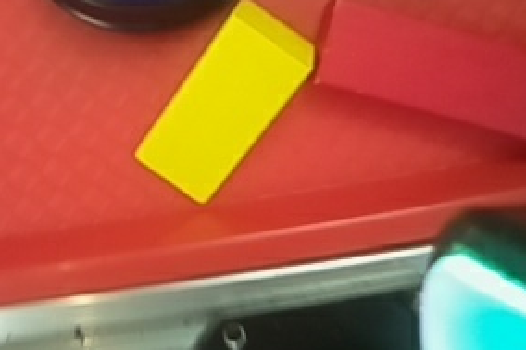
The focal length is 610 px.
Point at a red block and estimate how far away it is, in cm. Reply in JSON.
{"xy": [502, 87], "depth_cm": 19.2}
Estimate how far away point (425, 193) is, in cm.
19.9
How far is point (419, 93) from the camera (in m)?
0.192
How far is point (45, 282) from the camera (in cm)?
19.2
